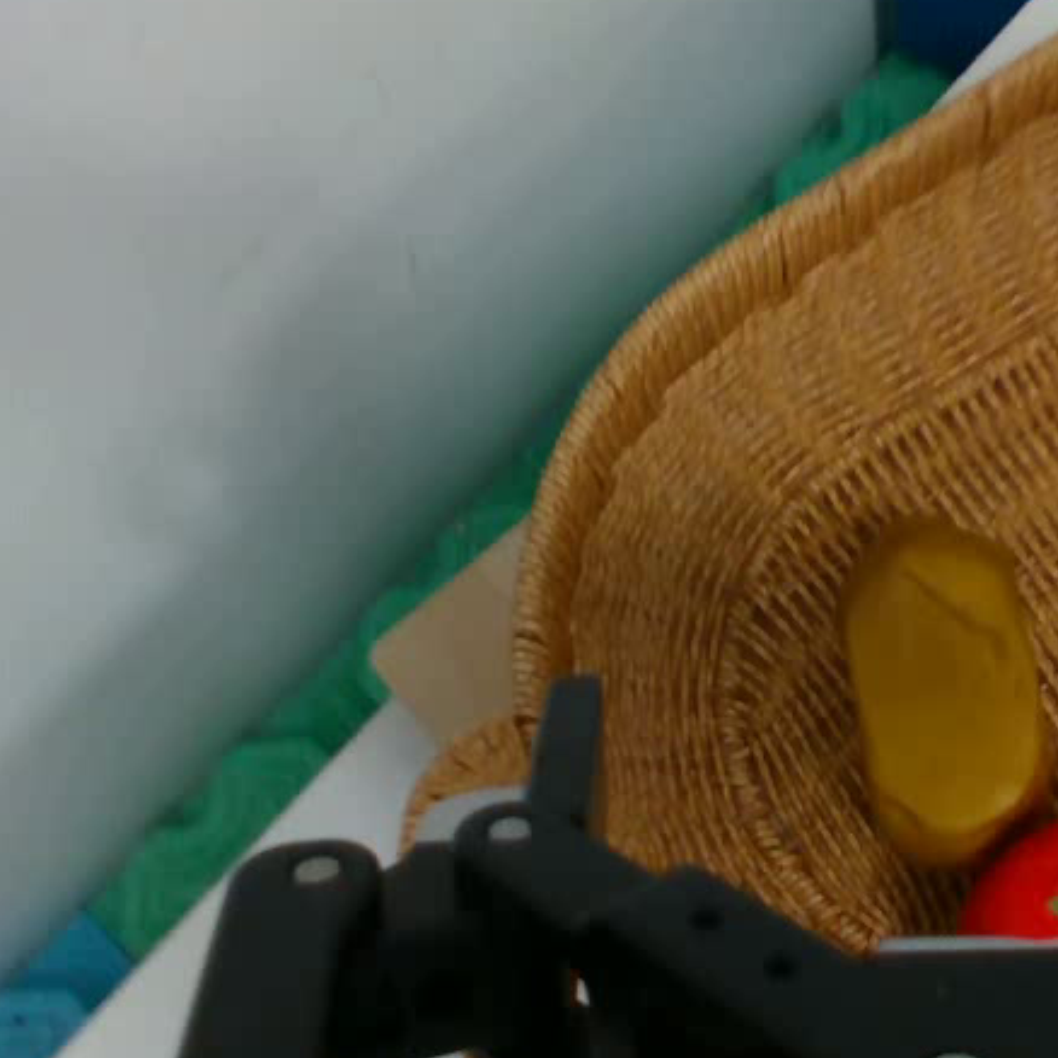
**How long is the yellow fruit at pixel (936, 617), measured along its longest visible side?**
87 mm

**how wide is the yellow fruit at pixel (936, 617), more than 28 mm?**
yep

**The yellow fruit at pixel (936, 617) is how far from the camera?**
373 mm

